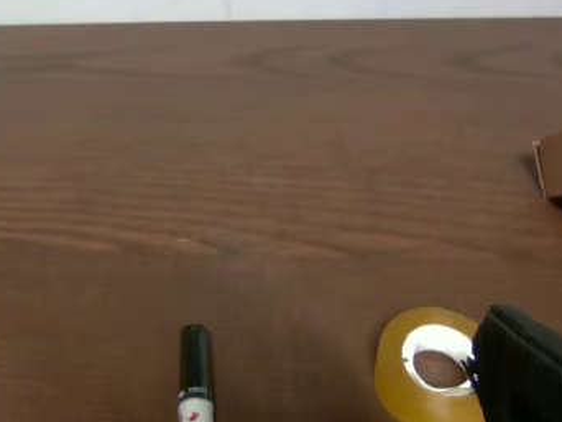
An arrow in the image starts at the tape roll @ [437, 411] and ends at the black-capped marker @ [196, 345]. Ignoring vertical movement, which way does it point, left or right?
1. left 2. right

1

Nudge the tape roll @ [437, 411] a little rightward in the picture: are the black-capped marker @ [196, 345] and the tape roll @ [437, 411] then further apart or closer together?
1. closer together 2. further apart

2

